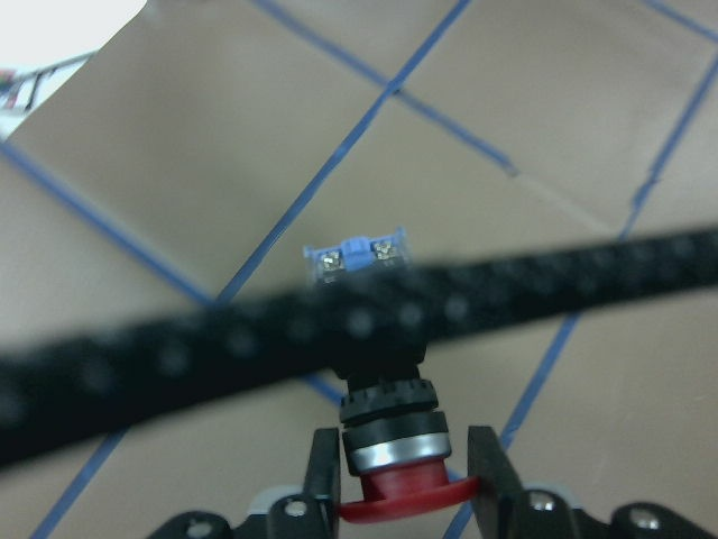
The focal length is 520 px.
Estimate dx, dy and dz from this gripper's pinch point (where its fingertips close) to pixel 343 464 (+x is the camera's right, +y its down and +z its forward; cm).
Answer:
(-2.0, 2.7, 6.8)

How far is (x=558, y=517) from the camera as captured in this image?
0.108 meters

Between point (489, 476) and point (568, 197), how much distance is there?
38.0 centimetres

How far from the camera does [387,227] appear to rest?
0.439 metres

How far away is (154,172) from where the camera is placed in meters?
0.440

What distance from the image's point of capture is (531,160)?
0.466 m

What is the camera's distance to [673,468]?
392 mm

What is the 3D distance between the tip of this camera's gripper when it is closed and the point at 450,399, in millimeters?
247

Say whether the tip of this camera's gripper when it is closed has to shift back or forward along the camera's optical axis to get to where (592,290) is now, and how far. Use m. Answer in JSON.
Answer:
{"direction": "forward", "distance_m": 0.051}

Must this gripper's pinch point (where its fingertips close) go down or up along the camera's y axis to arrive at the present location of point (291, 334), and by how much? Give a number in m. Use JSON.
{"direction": "up", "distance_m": 0.040}

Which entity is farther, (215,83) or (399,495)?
(215,83)

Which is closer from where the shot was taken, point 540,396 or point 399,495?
point 399,495

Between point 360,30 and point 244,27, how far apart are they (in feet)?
0.361

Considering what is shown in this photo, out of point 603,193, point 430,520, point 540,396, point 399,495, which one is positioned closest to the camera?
point 399,495

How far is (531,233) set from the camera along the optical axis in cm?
44.4

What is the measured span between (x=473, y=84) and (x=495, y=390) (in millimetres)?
279

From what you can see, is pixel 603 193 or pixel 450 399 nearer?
pixel 450 399

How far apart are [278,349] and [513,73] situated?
438 mm

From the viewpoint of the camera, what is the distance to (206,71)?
1.553 feet

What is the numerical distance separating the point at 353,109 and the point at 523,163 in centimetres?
15.9

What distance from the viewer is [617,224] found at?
45.2 cm

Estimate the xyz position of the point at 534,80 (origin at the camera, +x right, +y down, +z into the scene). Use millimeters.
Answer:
(163, -181, 492)

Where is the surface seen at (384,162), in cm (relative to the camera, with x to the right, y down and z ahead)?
(1.9, -9.6, 45.6)

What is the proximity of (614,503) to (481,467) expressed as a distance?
1.034 ft

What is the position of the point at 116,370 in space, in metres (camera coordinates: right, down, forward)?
(-0.067, 0.027, 0.142)

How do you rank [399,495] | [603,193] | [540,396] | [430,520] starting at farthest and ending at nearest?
[603,193], [540,396], [430,520], [399,495]

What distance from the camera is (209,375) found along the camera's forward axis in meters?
0.145
